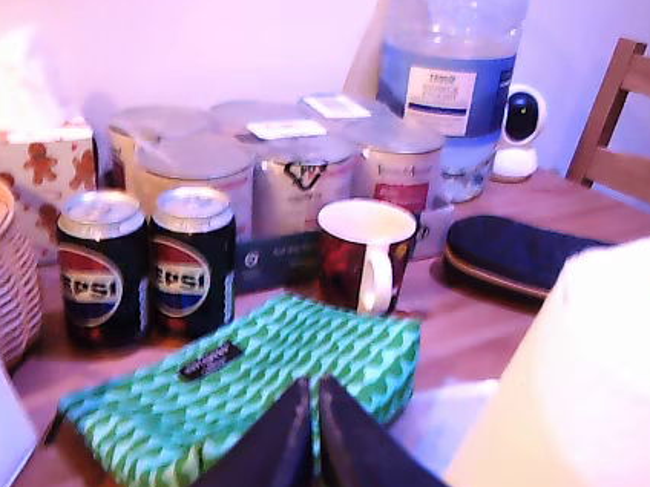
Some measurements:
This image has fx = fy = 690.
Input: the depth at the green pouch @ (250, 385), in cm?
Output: 47.5
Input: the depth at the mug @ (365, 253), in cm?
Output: 55.6
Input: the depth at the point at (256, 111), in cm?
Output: 70.6
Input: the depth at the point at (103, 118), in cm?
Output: 70.2
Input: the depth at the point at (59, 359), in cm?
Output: 51.1
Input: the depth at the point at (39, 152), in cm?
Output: 58.7
